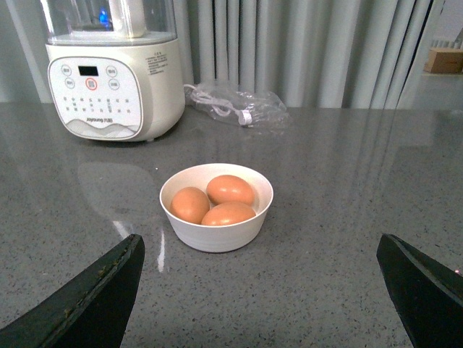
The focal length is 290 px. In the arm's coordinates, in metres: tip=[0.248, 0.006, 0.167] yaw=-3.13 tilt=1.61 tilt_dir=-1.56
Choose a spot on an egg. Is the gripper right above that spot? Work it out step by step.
Egg: pixel (190, 206)
Spot straight below the gripper: below the image
Offset right in the image ≈ -0.052 m
Offset up in the image ≈ 0.170 m
Image right, in the arm's axes = (cos(yaw), sin(yaw)) = (cos(-3.13), sin(-3.13)) = (-1.000, -0.012)
Image up, in the arm's axes = (-sin(yaw), cos(yaw)) = (0.012, -1.000)
Move = offset right × image right + offset up × image up = -0.052 × (-1.000, -0.012) + 0.170 × (0.012, -1.000) = (0.054, -0.169) m
Target = tip + move = (0.248, 0.006) + (0.054, -0.169) = (0.302, -0.163) m
Distance to move = √(0.054² + (-0.169)²) = 0.177 m
Lined up (within 0.02 m)? 0.177 ≥ 0.02, so no
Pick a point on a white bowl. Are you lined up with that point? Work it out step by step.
White bowl: pixel (205, 238)
Spot straight below the gripper: below the image
Offset right in the image ≈ -0.035 m
Offset up in the image ≈ 0.135 m
Image right, in the arm's axes = (cos(yaw), sin(yaw)) = (cos(-3.13), sin(-3.13)) = (-1.000, -0.012)
Image up, in the arm's axes = (-sin(yaw), cos(yaw)) = (0.012, -1.000)
Move = offset right × image right + offset up × image up = -0.035 × (-1.000, -0.012) + 0.135 × (0.012, -1.000) = (0.037, -0.135) m
Target = tip + move = (0.248, 0.006) + (0.037, -0.135) = (0.285, -0.129) m
Distance to move = √(0.037² + (-0.135)²) = 0.140 m
Lined up (within 0.02 m)? 0.140 ≥ 0.02, so no
